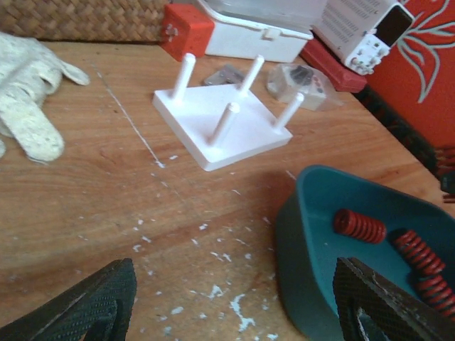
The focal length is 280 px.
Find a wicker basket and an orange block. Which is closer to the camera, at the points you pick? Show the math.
Wicker basket: pixel (81, 20), depth: about 32.3 cm
Orange block: pixel (187, 28), depth: about 38.8 cm
Compare the depths: 32.3 < 38.8
Answer: wicker basket
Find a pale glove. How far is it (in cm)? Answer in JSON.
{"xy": [32, 70], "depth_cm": 24.6}
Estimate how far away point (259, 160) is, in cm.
35.4
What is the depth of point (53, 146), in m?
0.234
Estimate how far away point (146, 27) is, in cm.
37.6
